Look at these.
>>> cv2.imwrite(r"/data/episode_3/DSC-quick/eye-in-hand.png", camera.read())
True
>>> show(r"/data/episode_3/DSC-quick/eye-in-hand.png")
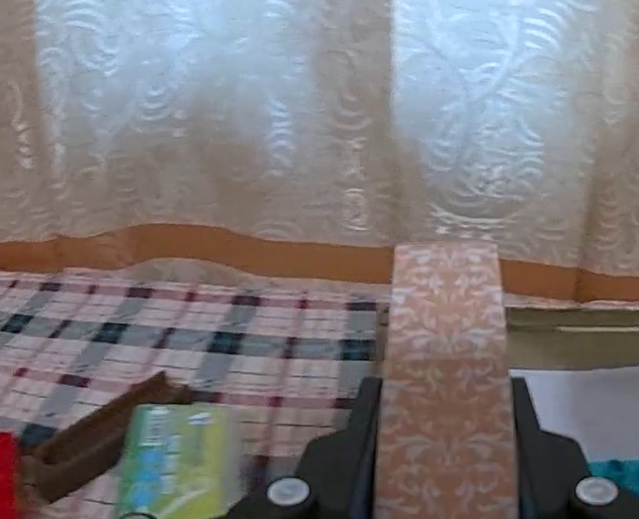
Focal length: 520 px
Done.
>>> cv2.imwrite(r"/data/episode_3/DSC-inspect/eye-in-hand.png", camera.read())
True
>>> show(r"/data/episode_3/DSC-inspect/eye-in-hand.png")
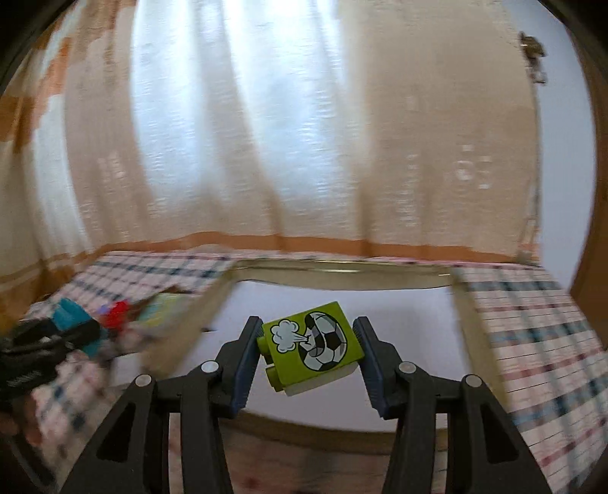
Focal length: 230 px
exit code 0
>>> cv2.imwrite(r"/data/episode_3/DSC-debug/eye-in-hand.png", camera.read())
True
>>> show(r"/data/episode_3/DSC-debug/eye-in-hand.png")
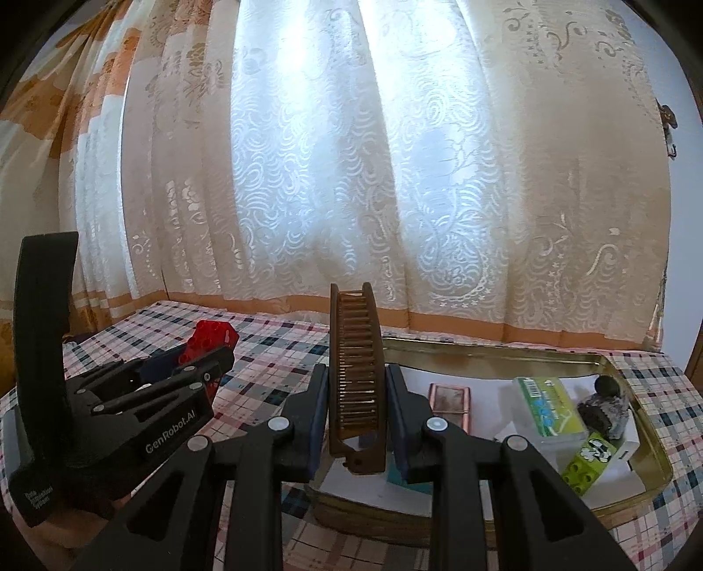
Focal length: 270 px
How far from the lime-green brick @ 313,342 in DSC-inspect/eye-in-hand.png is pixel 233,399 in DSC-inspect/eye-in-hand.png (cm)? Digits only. 4.3
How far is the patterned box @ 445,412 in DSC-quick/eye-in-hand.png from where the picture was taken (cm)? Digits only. 9.1
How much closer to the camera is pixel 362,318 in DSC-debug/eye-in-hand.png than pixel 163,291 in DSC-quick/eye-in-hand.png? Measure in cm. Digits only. 25.4
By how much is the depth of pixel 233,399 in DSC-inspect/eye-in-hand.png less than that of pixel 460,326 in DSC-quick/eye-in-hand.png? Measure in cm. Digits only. 3.8
